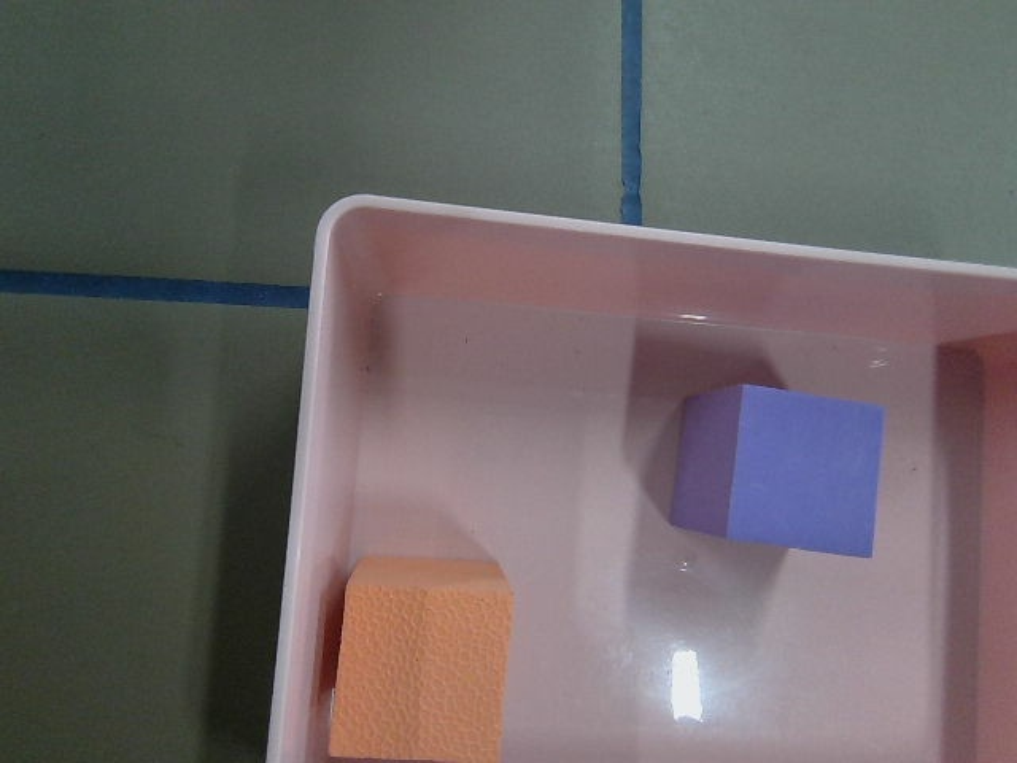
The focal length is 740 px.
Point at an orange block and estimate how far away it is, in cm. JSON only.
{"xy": [425, 620], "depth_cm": 26.7}
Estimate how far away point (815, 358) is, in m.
0.36
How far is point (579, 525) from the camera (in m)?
0.34
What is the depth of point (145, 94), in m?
0.33
